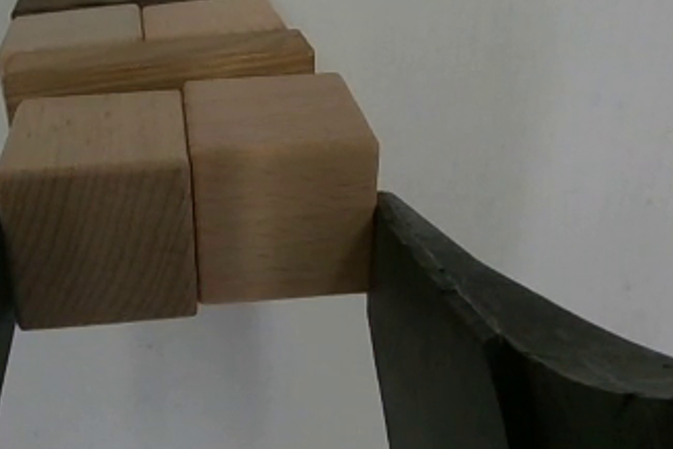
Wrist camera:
- In standard image pixel coordinates, would the check x(the tan plank near (158, 65)) < x(the tan cube near (282, 147)) pass?
- yes
- In the camera's view, should the gripper head right or left to get from the tan cube near (282, 147) to the tan plank near (158, 65)?
- left
